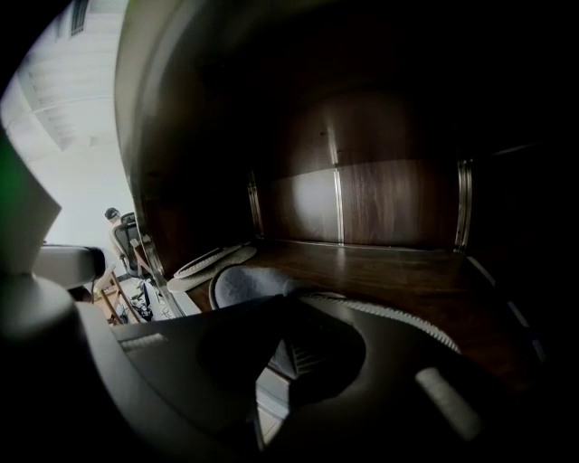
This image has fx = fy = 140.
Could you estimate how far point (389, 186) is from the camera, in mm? About 295 mm
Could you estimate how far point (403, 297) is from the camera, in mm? About 152 mm
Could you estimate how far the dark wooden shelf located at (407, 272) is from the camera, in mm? About 205 mm
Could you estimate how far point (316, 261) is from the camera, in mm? About 321 mm
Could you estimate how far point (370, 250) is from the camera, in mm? About 335 mm
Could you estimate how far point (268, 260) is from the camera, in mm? About 357 mm
